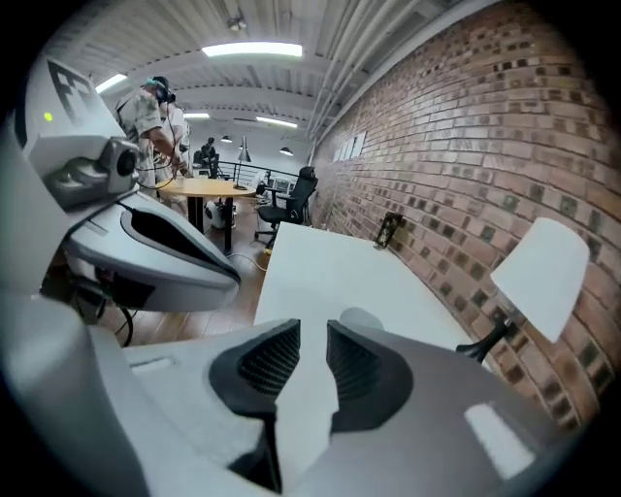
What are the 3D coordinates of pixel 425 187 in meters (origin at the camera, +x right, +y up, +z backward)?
(0.556, 0.288, -0.581)

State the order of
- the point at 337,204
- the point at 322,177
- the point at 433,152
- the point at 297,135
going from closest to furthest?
the point at 433,152
the point at 337,204
the point at 322,177
the point at 297,135

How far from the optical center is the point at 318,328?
25.8 centimetres

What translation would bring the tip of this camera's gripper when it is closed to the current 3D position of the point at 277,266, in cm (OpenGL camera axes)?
(-8.5, -0.1, -28.9)

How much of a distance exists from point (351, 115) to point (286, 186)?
3301mm

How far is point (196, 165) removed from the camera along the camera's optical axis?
2628 millimetres

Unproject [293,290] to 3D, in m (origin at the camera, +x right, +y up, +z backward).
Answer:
(-0.041, -0.102, -0.331)

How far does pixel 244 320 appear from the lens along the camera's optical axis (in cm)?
100.0

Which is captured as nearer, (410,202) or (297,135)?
(410,202)

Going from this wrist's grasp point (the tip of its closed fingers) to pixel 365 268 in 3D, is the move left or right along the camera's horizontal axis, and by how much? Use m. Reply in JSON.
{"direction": "right", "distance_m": 0.204}

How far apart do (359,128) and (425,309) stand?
1970 mm

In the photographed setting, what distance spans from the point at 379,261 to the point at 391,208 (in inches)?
16.67

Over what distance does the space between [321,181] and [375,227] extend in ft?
8.137

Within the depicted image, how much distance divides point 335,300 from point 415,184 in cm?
73.6

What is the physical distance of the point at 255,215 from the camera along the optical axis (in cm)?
302.1

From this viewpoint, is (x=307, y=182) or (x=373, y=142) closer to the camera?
(x=373, y=142)

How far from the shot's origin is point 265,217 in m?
1.797

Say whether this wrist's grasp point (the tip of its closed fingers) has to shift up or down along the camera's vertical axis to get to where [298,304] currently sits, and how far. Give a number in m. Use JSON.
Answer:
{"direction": "down", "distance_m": 0.069}

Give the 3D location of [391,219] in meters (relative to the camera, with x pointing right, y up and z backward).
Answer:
(0.410, 0.138, -0.691)

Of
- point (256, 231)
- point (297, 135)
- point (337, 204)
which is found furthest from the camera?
point (297, 135)

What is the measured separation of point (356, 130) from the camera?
1.540m

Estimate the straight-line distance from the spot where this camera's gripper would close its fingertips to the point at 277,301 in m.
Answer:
0.205

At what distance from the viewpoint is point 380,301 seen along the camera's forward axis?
1.226ft

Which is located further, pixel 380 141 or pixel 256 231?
pixel 256 231

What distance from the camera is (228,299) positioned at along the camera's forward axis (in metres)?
0.092

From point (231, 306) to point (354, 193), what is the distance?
1.515 metres

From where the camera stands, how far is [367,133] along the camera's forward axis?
4.084ft
